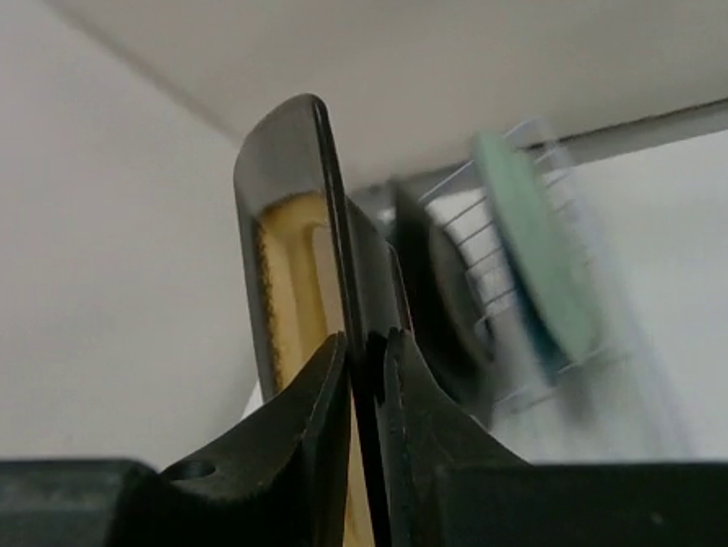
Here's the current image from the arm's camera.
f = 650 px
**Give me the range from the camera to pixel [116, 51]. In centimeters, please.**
approximately 85.1 cm

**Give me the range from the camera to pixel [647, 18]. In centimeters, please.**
approximately 55.1 cm

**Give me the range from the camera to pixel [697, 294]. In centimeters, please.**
approximately 49.0 cm

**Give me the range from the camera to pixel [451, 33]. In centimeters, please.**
approximately 65.8 cm

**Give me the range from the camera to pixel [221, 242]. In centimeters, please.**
approximately 92.5 cm

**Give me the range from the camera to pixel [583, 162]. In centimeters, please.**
approximately 66.6 cm

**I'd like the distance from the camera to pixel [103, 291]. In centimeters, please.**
approximately 82.4 cm

